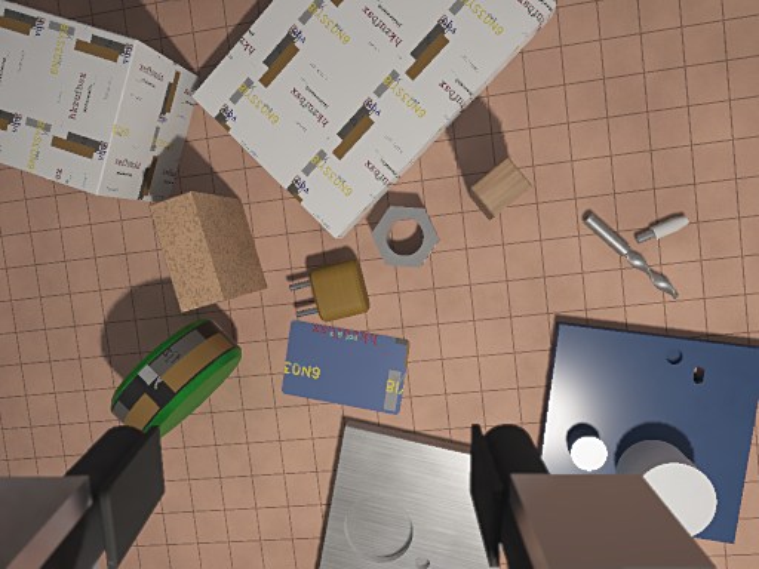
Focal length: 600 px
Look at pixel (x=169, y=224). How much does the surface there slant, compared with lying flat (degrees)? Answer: 0 deg
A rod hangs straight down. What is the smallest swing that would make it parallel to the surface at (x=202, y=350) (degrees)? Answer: 31 deg
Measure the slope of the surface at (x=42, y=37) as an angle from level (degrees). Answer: 0 deg
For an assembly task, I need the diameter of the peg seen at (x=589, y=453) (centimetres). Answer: 2.2 cm
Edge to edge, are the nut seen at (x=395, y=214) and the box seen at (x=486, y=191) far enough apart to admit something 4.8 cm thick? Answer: no
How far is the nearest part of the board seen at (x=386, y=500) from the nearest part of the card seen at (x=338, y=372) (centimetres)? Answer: 1.0 cm
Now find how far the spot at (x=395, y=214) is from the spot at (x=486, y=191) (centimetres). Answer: 8.0 cm
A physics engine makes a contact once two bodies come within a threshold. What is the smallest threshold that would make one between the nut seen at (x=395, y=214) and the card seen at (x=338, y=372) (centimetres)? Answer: 5.0 cm
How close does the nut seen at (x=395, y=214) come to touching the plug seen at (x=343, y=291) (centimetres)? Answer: 1.7 cm
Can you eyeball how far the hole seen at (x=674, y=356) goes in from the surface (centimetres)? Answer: 0.5 cm
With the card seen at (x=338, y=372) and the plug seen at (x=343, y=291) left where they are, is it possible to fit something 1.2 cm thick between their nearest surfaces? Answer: no
